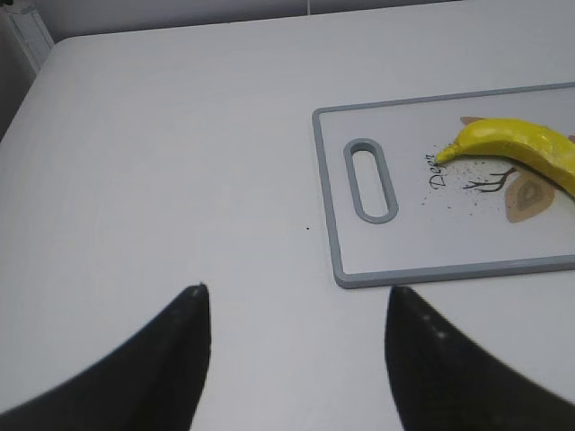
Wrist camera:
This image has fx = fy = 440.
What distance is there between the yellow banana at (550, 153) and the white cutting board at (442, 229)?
0.122 meters or so.
